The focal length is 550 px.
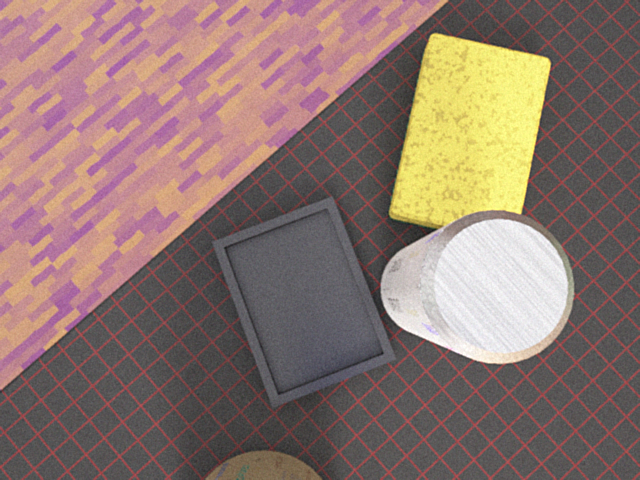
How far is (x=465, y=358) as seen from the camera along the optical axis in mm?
314

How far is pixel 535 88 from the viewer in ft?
0.998

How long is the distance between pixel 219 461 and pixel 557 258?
8.65 inches

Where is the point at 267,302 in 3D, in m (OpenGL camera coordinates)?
(-0.030, -0.036, -0.314)

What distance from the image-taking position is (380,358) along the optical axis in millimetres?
303

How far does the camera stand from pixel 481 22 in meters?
0.334

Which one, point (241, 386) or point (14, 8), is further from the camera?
point (14, 8)

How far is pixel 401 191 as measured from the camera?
299 mm

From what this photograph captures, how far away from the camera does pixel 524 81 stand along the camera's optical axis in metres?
0.305

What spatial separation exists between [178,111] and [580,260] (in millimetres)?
1013

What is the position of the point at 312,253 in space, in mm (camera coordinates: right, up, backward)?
(-4, -8, -317)

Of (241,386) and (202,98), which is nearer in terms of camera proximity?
(241,386)

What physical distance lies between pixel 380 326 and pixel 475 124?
0.407ft

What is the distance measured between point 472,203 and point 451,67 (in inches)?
3.06

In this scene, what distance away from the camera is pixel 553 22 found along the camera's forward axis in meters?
0.333

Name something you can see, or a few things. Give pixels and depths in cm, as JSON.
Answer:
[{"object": "can", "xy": [482, 287], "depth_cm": 18.4}, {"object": "tray", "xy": [303, 301], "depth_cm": 31.4}]

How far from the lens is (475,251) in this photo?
0.609ft

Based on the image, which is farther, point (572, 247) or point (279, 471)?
point (572, 247)
